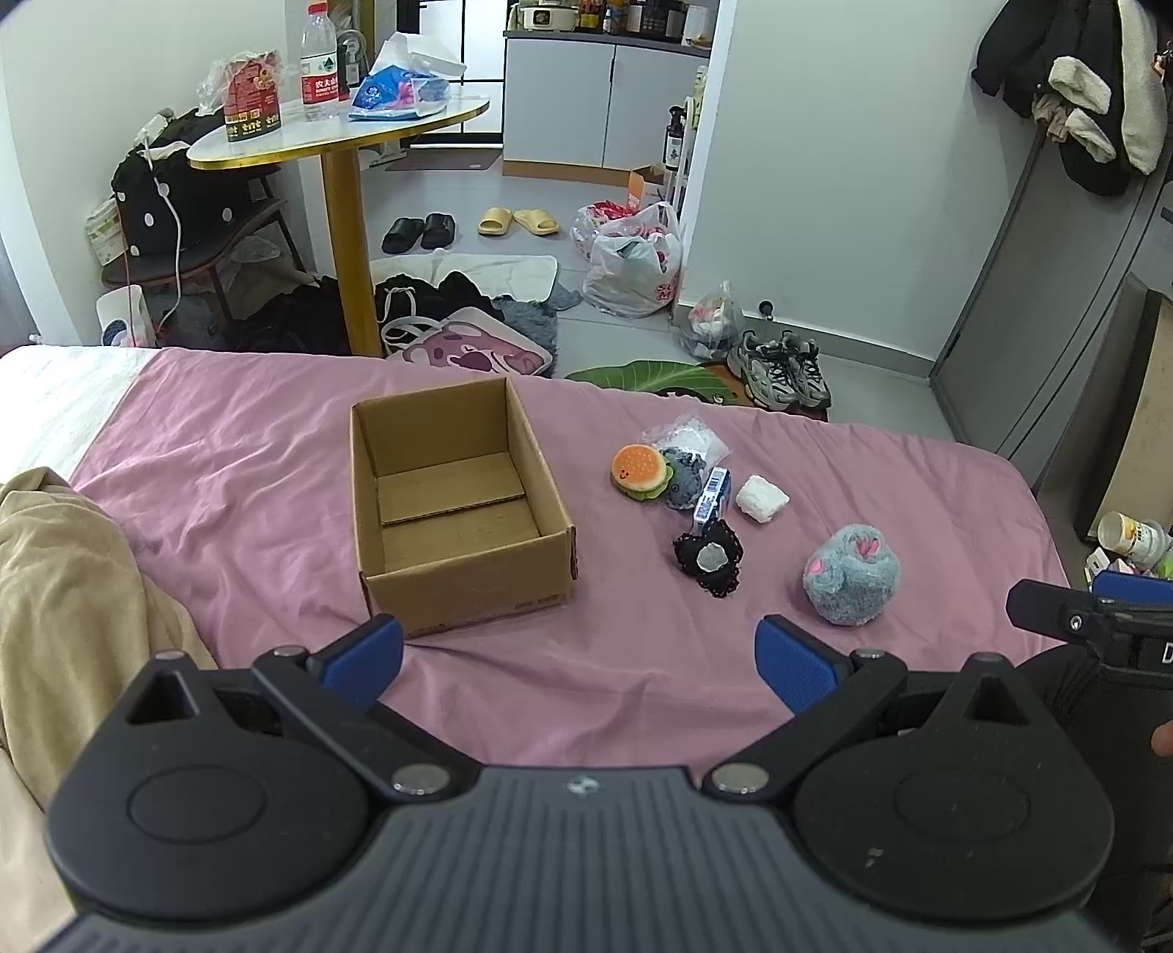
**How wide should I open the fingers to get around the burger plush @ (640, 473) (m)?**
About 0.059 m across.

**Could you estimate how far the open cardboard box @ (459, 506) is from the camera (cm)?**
Close to 49.3 cm.

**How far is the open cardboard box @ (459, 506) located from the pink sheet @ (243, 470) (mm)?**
That's roughly 252 mm.

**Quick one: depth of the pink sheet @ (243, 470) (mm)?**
I'd estimate 503 mm.

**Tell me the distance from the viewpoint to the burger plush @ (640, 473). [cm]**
Its depth is about 50.6 cm.

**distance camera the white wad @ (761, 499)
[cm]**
Somewhere near 50.7 cm.

